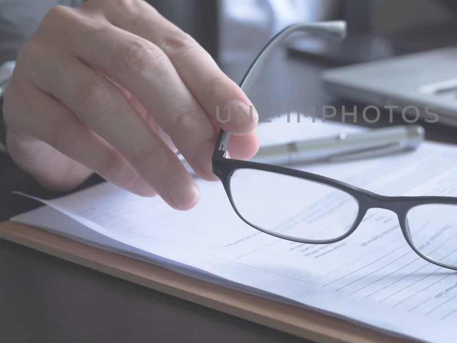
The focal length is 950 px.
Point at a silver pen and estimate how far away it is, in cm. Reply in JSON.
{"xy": [340, 146], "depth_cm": 47.5}
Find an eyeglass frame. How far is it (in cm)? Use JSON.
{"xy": [397, 203], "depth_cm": 36.2}
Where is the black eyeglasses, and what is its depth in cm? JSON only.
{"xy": [417, 216], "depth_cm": 39.9}
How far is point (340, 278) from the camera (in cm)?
35.6
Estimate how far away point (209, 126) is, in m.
0.392
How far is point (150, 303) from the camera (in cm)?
35.4
